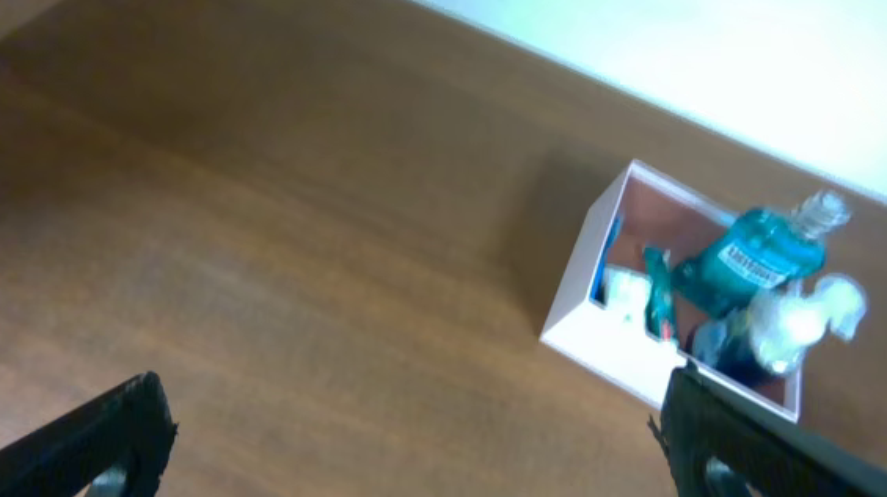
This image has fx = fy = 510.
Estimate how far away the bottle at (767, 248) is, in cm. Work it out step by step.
Physical size ≈ 17.3 cm
Edges: (680, 291), (848, 209)
Size in pixels = √((848 - 680)² + (291 - 209)²) = 187 px
Distance from the camera = focal length · physical size / size in pixels = 510 · 17.3 / 187 = 47.2 cm
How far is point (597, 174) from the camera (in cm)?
64.3
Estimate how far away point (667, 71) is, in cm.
72.0
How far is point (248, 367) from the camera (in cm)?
41.6
